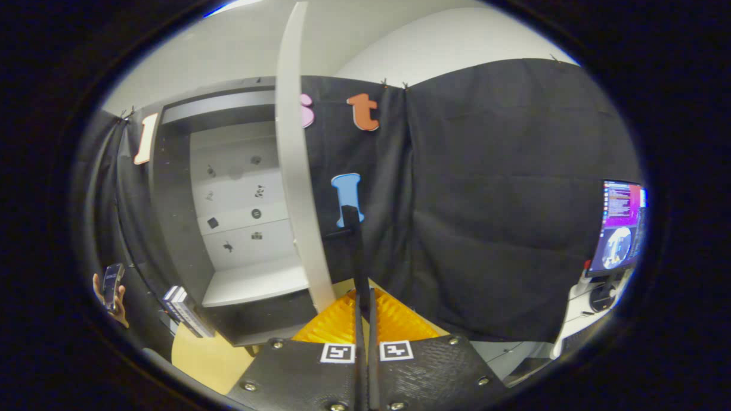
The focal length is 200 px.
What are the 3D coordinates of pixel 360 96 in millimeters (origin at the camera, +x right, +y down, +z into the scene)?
(-25, -647, 866)

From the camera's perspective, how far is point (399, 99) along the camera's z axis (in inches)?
37.27

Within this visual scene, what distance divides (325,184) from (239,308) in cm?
71.9

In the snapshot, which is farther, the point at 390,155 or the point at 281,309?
the point at 390,155

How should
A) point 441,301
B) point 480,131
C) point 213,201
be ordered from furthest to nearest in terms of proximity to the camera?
point 441,301 → point 480,131 → point 213,201

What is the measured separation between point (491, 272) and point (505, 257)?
0.12 m

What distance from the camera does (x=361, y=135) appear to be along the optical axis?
903mm

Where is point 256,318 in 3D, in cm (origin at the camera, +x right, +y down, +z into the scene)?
(-38.2, 44.5, 48.8)

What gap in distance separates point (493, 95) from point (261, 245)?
1163mm

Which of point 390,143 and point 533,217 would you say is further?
point 390,143

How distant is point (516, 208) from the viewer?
623 mm

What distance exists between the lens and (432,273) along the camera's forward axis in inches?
40.45

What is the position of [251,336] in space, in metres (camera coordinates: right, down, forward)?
(-0.362, 0.465, 0.396)

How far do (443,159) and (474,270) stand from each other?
2.109ft

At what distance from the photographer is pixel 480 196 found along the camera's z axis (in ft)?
2.46

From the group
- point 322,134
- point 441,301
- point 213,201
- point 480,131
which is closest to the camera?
point 213,201

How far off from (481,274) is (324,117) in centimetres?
114.2

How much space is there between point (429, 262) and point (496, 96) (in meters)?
1.05

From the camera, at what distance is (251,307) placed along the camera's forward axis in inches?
21.56

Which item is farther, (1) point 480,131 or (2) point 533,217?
(1) point 480,131

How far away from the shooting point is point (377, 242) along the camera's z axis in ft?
3.29

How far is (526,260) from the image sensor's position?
0.59 m

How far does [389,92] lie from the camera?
0.92m
